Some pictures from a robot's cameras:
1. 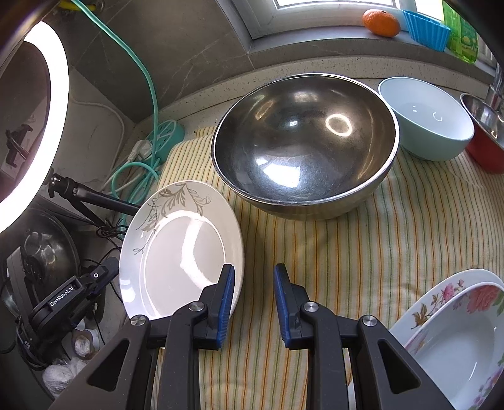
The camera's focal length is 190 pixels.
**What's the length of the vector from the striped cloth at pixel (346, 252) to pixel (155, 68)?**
Approx. 45.9 cm.

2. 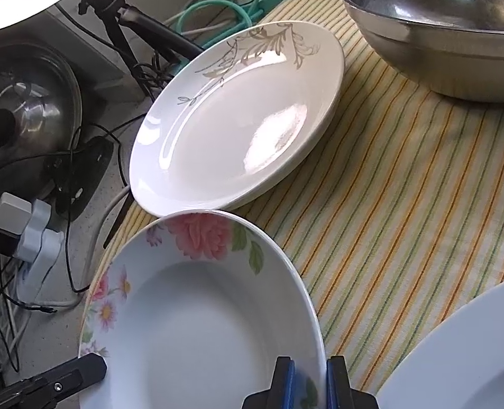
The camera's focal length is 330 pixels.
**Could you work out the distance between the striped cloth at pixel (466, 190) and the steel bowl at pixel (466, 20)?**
Approx. 11.8 cm.

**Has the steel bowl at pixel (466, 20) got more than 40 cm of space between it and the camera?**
No.

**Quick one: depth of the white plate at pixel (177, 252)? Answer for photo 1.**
Approx. 20.8 cm.

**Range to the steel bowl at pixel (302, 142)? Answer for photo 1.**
Approx. 16.1 cm.

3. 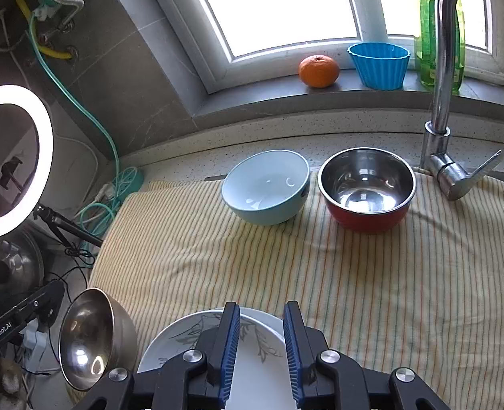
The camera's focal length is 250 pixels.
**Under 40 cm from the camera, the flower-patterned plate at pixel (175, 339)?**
Yes.

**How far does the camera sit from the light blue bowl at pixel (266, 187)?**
Approx. 32.9 cm.

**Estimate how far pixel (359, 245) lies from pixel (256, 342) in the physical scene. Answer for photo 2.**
Approx. 7.0 cm.

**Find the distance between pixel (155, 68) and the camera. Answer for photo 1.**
Approx. 27.4 cm.

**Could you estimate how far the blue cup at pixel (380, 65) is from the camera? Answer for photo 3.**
Approx. 31.4 cm.

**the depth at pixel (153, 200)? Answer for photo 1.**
Approx. 22.0 cm.

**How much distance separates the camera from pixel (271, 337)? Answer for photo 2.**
Approx. 13.9 cm.

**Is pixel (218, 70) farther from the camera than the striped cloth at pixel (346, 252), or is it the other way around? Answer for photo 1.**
Pixel (218, 70).

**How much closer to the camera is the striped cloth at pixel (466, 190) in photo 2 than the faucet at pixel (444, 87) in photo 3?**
5.5 cm.

